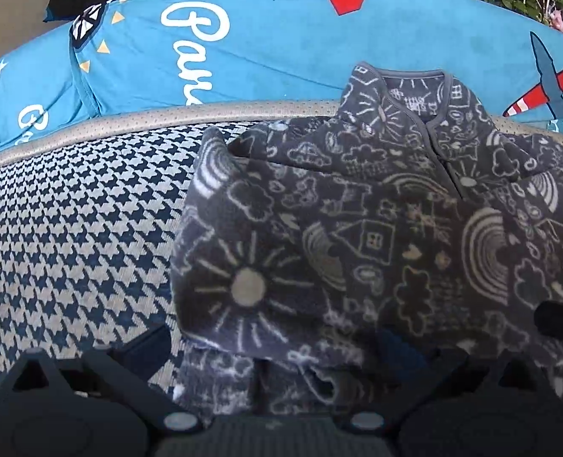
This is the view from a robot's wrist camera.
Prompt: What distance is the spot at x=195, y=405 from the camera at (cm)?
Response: 12.5 cm.

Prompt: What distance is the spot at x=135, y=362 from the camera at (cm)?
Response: 9.3 cm.

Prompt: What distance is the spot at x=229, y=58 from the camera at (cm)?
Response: 32.1 cm.

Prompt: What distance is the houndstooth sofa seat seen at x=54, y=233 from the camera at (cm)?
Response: 23.0 cm.

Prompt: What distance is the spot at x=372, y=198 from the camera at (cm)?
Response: 19.8 cm.

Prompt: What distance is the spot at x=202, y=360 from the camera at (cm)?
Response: 13.7 cm.

